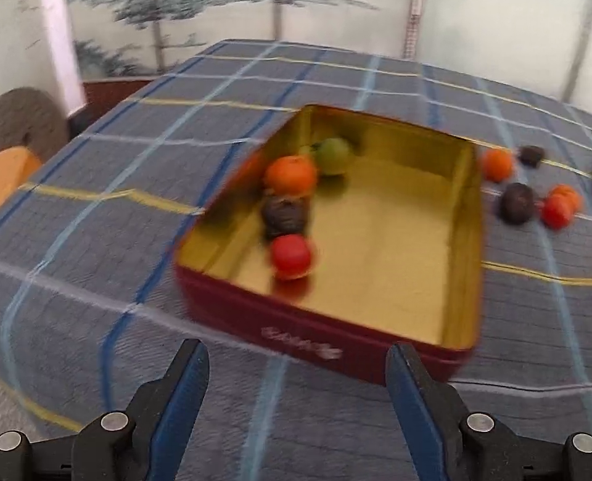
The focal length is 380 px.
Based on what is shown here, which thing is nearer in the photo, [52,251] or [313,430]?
[313,430]

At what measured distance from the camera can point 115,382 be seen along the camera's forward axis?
200 mm

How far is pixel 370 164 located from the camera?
37.2 cm

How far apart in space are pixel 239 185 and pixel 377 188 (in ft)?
0.44

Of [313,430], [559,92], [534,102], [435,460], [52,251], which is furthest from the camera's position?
[559,92]

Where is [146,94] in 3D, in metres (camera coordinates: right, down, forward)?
(-0.228, -0.225, 0.517)

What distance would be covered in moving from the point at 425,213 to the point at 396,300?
10.5cm

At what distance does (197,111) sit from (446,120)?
1.085 ft

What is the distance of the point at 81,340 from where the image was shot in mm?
214

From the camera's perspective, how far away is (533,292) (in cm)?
25.5

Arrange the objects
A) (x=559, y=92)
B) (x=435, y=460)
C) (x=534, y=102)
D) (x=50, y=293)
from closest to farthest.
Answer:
(x=435, y=460) < (x=50, y=293) < (x=534, y=102) < (x=559, y=92)

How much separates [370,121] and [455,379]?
0.814ft

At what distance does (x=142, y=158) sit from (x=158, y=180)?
5.5cm

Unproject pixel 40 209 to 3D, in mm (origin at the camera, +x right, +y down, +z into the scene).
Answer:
(-255, -32, 316)

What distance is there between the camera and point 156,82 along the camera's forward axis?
1.811 ft

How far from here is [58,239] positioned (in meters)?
0.28

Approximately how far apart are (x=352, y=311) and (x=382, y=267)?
0.05 meters

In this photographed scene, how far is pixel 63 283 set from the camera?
249 mm

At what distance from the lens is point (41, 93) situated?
127.7 cm

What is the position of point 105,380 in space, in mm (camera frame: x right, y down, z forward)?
(-117, 86, 201)

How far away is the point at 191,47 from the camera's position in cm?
128.2

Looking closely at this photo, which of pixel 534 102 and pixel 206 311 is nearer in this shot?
pixel 206 311

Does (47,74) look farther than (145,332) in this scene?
Yes
